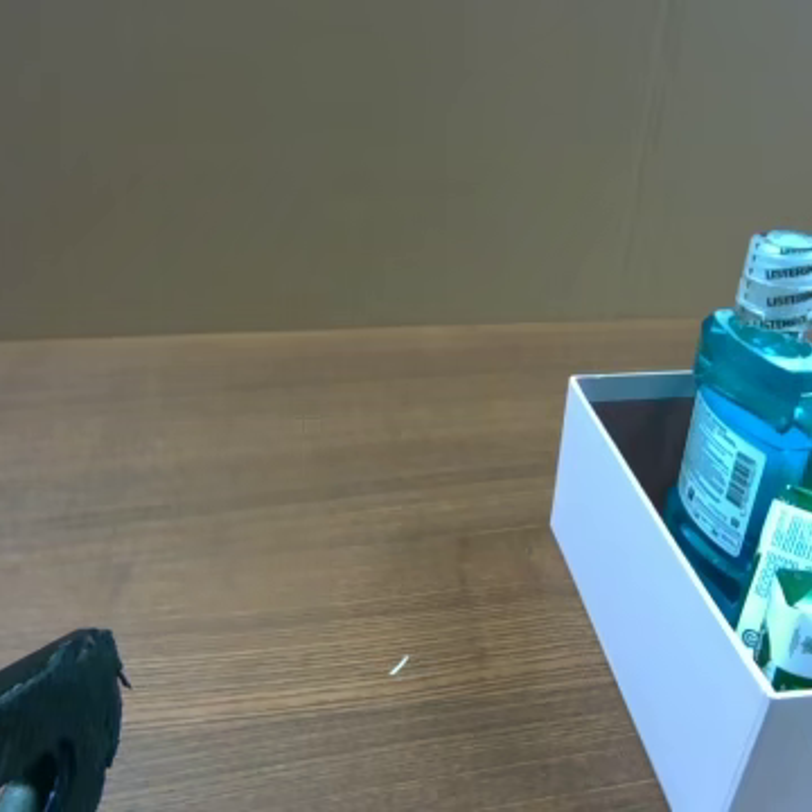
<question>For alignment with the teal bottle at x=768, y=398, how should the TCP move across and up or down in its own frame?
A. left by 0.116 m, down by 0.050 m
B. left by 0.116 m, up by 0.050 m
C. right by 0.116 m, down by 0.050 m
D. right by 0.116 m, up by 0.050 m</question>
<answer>C</answer>
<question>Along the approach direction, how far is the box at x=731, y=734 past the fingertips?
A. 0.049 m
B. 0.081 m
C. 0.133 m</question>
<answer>B</answer>
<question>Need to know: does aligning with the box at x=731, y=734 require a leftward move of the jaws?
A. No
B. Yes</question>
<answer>A</answer>
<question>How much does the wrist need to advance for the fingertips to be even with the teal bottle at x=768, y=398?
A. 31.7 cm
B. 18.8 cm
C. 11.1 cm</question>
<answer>B</answer>
